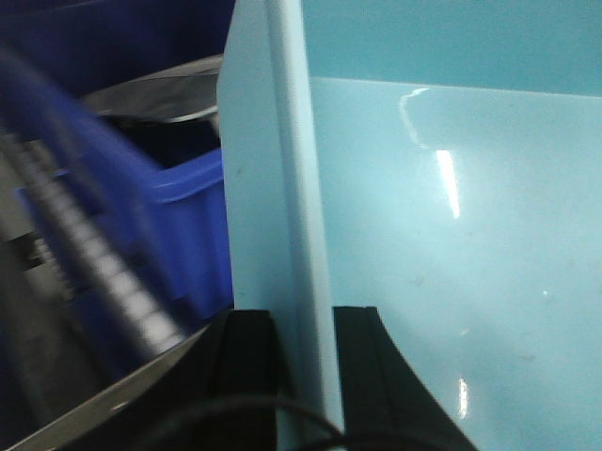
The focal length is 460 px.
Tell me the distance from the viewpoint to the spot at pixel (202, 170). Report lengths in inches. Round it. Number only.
12

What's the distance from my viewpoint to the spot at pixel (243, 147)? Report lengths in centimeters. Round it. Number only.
14

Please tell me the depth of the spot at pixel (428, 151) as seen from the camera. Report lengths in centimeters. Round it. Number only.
21

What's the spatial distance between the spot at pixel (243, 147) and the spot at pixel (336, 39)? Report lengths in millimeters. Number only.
72

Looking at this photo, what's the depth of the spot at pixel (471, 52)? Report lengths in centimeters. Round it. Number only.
20

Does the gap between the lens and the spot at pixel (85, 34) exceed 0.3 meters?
Yep

